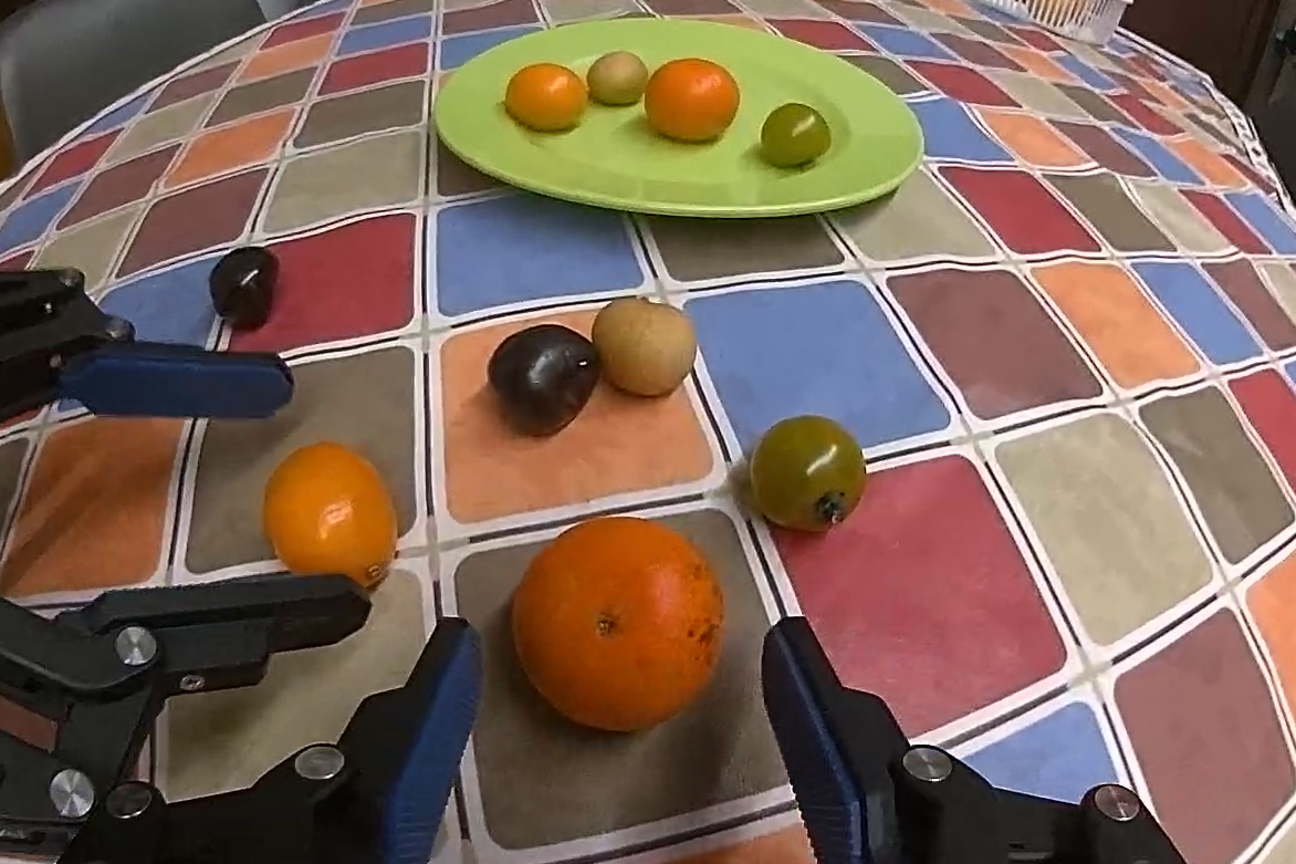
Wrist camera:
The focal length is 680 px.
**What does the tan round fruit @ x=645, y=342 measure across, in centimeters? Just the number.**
2.6

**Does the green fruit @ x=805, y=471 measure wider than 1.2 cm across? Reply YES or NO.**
YES

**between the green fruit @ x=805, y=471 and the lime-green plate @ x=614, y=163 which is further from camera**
lime-green plate

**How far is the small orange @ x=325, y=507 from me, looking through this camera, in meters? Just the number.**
0.136

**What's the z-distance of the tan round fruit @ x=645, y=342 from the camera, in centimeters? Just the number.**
17.4

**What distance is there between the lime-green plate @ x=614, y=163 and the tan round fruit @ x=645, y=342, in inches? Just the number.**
4.9

